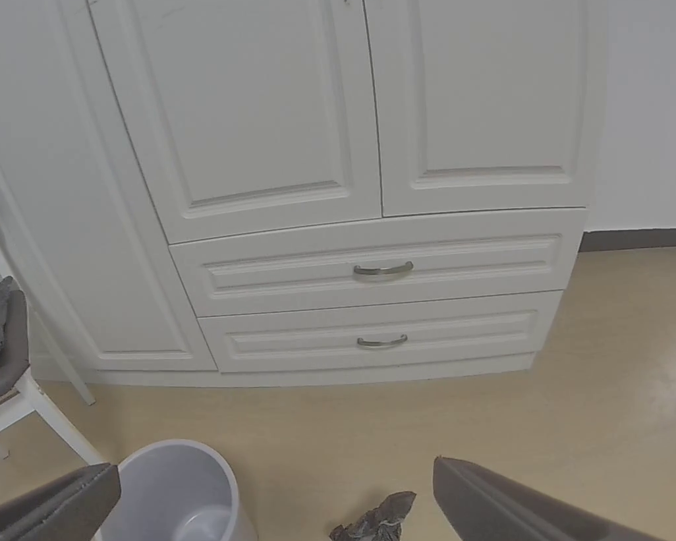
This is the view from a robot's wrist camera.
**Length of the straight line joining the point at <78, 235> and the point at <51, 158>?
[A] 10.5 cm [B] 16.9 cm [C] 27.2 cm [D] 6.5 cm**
B

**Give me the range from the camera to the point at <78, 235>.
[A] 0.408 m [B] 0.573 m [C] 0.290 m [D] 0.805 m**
B

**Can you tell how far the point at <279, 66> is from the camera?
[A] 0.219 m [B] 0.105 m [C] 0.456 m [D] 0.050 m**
C

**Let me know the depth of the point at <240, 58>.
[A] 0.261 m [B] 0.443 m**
B

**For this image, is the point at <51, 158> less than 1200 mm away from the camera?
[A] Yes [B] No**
A

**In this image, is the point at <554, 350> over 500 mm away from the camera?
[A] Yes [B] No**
A

